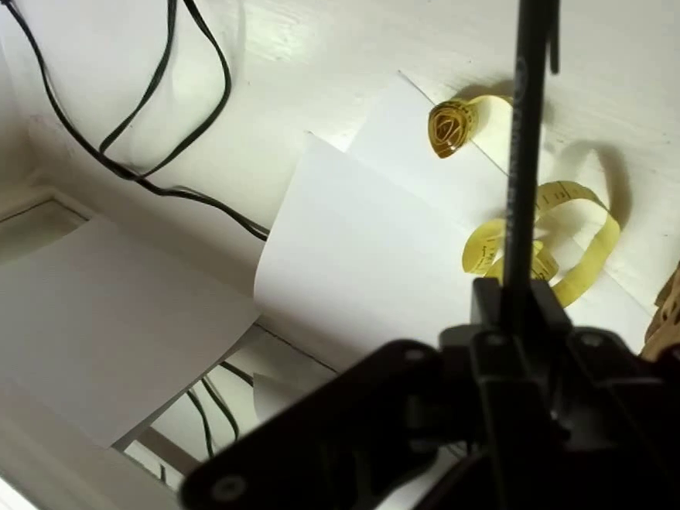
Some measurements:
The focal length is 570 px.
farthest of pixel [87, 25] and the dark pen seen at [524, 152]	Pixel [87, 25].
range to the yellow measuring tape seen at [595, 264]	0.381 meters.
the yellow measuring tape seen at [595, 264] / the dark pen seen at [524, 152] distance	0.281 meters.
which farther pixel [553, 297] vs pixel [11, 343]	Pixel [11, 343].
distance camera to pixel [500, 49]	0.358 meters.
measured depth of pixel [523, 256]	0.145 meters.
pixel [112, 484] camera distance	0.496 meters.
